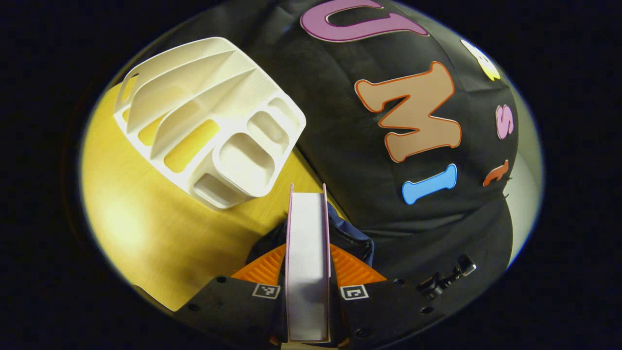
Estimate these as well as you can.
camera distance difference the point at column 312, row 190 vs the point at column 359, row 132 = 174 millimetres.
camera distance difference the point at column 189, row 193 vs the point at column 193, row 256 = 40 millimetres.
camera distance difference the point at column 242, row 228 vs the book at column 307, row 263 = 189 millimetres.
